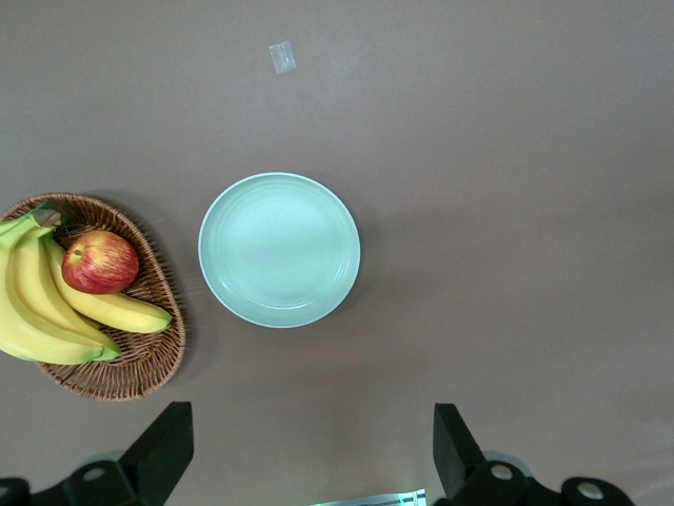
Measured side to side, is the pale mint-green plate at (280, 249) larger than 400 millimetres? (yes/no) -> no
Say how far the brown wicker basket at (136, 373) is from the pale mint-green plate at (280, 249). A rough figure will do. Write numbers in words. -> two hundred sixty millimetres
